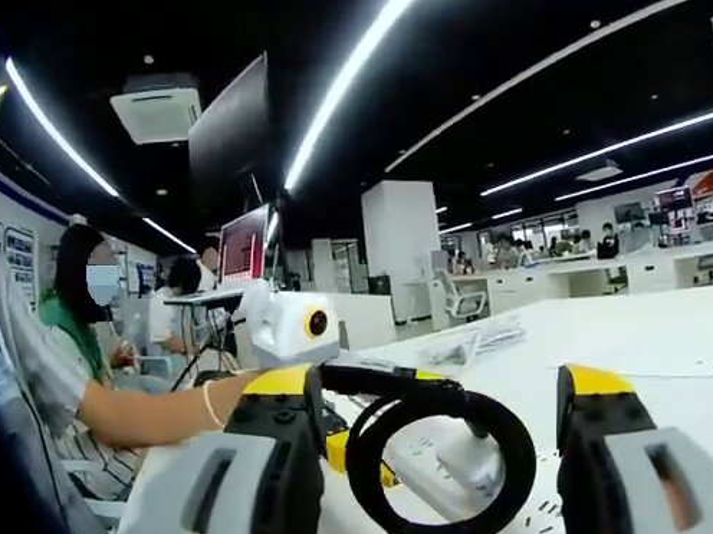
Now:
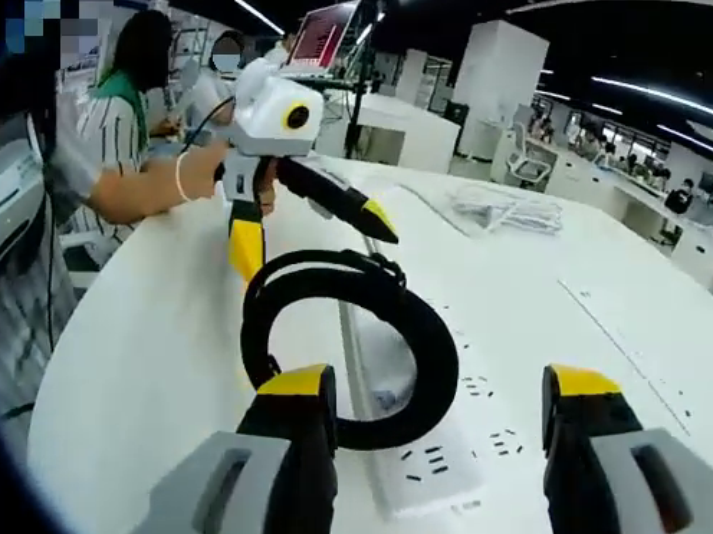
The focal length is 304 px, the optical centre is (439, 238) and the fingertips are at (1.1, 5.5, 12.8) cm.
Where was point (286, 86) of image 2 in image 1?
[292, 298]
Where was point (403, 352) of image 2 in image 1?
[482, 440]
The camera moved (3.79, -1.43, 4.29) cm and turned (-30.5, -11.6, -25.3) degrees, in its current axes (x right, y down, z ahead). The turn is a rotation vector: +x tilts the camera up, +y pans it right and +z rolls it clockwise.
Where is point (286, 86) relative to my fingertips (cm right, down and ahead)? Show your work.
In image 1: (292, 298)
Lens distortion: too large to triangulate
Depth ≈ 20.7 cm
Right of the camera ≈ -12.8 cm
Down from the camera ≈ -12.8 cm
Offset = (right, down, depth) - fingertips = (-12.8, -12.8, 20.7) - (1.1, 5.5, 12.8) = (-13.9, -18.3, 7.9) cm
Between the fingers? no
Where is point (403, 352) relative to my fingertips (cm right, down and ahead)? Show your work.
In image 1: (482, 440)
Lens distortion: too large to triangulate
Depth ≈ 13.6 cm
Right of the camera ≈ -1.7 cm
Down from the camera ≈ 5.4 cm
Offset = (right, down, depth) - fingertips = (-1.7, 5.4, 13.6) - (1.1, 5.5, 12.8) = (-2.8, -0.1, 0.8) cm
Between the fingers? maybe
